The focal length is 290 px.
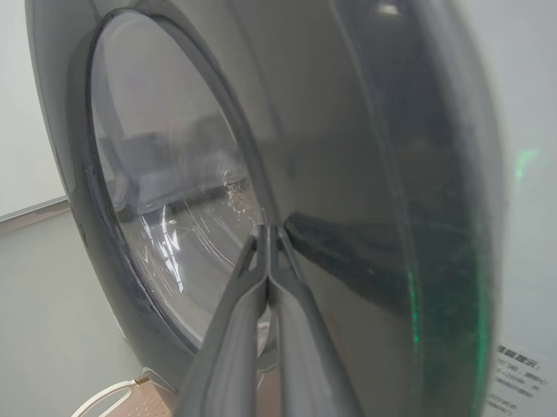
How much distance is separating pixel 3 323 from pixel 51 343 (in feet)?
0.499

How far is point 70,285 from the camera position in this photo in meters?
0.703

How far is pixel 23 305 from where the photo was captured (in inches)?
24.69

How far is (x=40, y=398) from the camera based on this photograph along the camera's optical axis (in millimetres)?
446

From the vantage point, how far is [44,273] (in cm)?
73.3

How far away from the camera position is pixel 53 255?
803mm

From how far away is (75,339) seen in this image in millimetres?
563

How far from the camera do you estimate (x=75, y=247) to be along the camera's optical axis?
0.851 metres

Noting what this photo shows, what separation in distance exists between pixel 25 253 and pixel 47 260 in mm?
103

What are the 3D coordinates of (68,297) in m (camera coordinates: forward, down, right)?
(0.667, 0.227, -0.539)

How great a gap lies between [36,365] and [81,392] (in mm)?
130

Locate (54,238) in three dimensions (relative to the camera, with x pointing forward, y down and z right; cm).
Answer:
(88.0, 9.7, -74.9)

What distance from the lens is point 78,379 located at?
1.601 ft

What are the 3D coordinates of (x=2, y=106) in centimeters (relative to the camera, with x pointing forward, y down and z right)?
(73.5, -29.0, -77.7)

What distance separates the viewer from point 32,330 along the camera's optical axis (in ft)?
1.863
